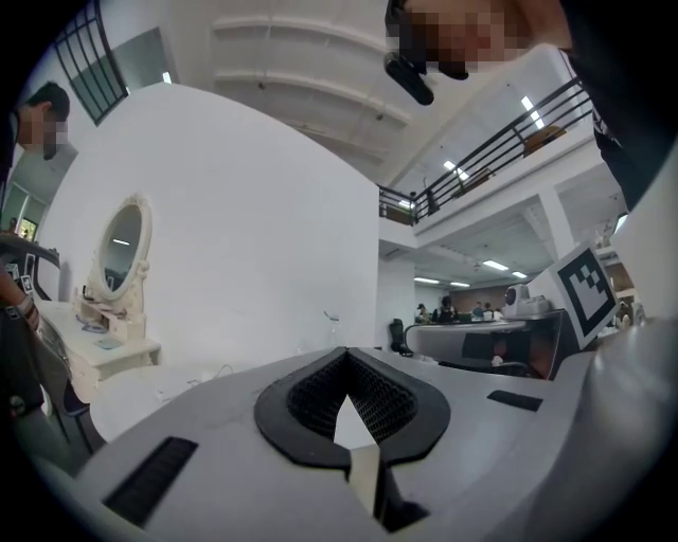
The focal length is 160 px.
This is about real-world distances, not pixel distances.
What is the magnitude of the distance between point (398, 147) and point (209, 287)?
589.7cm

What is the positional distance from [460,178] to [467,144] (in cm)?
284.4

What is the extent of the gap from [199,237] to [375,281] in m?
1.098

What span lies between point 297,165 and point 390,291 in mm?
3831

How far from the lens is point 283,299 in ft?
2.662

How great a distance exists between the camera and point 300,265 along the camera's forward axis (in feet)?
2.875

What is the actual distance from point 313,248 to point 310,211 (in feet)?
0.820

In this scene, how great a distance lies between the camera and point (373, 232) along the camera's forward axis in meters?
1.108

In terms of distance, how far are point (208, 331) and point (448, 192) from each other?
406.9cm

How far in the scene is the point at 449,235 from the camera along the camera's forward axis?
263.2cm

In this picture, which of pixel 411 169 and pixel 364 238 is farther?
pixel 411 169

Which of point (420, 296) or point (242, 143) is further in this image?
point (420, 296)

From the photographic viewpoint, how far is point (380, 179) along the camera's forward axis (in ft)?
16.898

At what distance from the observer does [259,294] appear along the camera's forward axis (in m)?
0.777

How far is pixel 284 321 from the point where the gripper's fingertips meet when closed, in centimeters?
77.8

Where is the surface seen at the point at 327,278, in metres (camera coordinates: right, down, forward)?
(-0.087, 0.055, 0.909)

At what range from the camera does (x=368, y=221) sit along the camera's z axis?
3.634 ft

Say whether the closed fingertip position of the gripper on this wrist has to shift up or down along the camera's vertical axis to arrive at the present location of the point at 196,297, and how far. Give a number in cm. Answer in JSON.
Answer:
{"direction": "down", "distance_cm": 9.8}

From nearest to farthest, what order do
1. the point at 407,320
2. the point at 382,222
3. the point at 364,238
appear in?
1. the point at 364,238
2. the point at 382,222
3. the point at 407,320

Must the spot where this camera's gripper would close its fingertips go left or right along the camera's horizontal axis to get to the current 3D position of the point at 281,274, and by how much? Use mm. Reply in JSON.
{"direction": "left", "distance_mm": 343}

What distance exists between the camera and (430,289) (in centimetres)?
583.0

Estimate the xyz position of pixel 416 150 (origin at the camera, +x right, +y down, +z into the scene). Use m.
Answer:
(2.031, -3.279, 3.606)

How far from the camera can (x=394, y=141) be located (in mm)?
4320

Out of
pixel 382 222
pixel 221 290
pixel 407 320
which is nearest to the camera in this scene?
pixel 221 290

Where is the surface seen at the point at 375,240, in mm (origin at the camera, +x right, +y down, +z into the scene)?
(226, -200, 1099)

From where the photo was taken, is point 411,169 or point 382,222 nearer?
point 382,222

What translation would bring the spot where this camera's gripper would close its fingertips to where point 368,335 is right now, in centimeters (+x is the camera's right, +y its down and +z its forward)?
(14.3, 34.7, 81.5)
